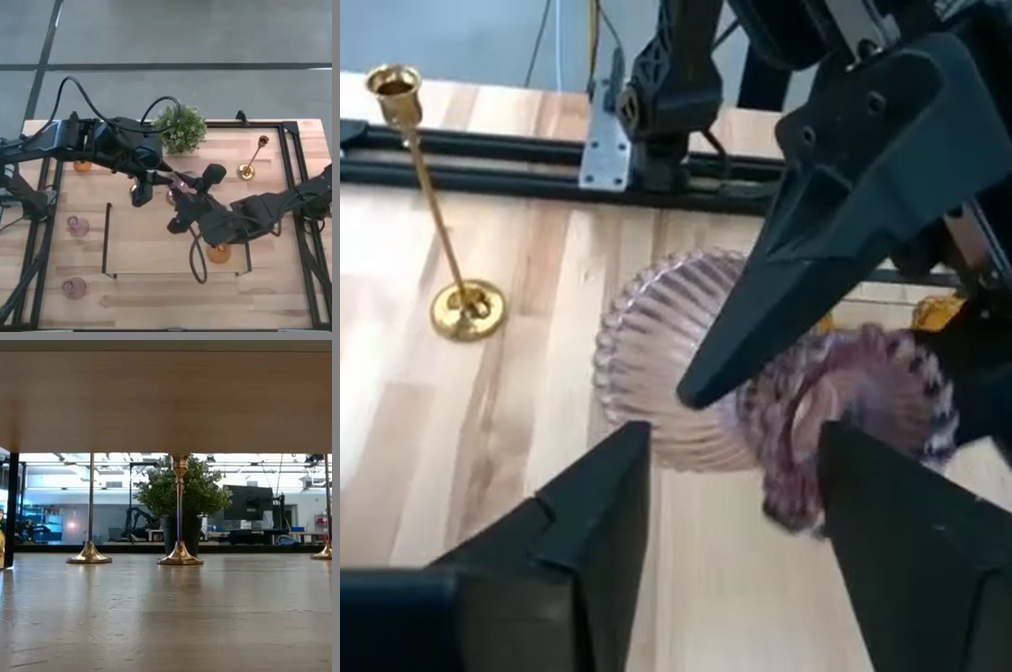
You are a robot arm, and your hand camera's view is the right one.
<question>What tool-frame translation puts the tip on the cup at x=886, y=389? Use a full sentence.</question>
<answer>The end effector reaches the cup at x=886, y=389 with its fingertips after moving 0.033 m right, 0.003 m up and 0.019 m forward.</answer>
